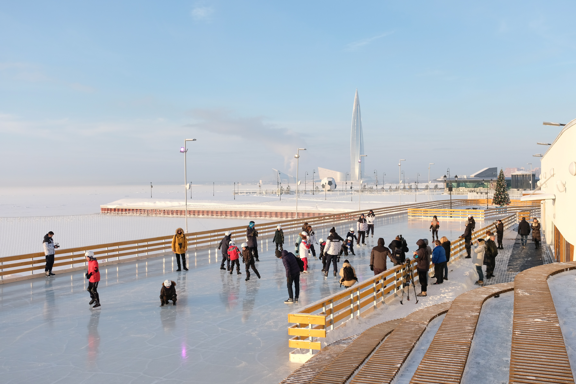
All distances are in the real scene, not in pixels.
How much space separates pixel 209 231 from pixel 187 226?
505 cm

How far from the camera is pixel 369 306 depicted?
34.7 feet

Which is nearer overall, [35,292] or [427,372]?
[427,372]

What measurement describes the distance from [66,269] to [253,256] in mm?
7048

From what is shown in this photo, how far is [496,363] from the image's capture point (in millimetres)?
5211

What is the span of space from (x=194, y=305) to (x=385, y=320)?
482 cm

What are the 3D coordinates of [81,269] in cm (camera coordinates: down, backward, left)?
(294, -1594, 787)

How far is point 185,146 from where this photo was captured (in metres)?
25.8

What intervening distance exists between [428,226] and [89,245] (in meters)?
23.8

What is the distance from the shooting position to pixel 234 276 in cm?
1458

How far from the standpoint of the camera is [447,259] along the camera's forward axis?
47.0ft

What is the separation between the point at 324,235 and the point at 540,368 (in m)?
22.8

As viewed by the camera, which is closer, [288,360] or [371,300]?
[288,360]

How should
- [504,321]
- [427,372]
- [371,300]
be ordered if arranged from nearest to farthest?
1. [427,372]
2. [504,321]
3. [371,300]

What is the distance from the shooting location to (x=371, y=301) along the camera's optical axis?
33.1ft

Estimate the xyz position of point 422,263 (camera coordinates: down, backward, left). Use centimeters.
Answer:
(197, -1145, -368)

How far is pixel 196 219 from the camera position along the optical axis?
63188 millimetres

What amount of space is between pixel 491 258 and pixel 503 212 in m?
32.9

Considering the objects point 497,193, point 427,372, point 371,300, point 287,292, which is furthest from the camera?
point 497,193

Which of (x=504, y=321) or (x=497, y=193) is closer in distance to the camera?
(x=504, y=321)

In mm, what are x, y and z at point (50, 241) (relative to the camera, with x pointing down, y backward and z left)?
(1729, -14672, 8349)

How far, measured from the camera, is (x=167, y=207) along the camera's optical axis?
76750mm

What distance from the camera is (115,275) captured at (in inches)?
594
